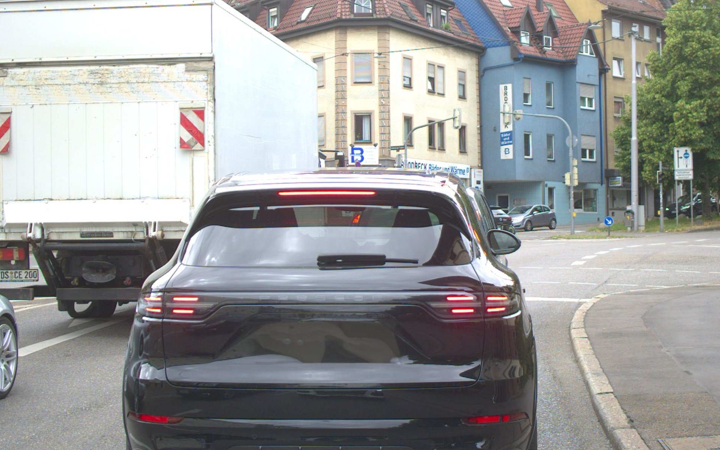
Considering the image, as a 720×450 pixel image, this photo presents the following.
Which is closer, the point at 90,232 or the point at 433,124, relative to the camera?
the point at 90,232

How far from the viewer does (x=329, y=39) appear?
70422 mm

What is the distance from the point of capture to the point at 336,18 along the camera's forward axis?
228 feet

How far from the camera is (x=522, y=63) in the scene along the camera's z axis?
77.7 m

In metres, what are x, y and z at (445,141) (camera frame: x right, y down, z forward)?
(4.89, -4.74, 73.71)

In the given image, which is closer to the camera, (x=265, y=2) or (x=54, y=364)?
(x=54, y=364)

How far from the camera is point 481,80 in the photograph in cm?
7784

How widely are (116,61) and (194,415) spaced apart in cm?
837

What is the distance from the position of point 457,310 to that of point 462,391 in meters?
0.35

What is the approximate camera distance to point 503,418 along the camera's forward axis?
5.58 m

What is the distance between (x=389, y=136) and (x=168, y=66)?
56.0 meters

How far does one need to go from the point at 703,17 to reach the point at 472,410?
6234 cm

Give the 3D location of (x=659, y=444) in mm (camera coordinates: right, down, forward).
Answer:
(1750, 1274, 7542)

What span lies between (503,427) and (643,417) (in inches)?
116

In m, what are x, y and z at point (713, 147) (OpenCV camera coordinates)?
(17.22, -3.76, 62.97)

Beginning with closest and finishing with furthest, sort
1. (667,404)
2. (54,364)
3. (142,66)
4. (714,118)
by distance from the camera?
(667,404), (54,364), (142,66), (714,118)

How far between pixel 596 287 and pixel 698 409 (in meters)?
12.7

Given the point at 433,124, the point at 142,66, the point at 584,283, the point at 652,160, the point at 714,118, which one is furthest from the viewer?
the point at 433,124

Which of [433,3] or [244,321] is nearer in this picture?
[244,321]

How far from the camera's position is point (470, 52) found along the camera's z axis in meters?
76.4

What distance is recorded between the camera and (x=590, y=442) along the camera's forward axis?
7.98m

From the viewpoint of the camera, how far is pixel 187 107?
1316 cm

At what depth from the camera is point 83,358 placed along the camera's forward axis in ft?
39.7
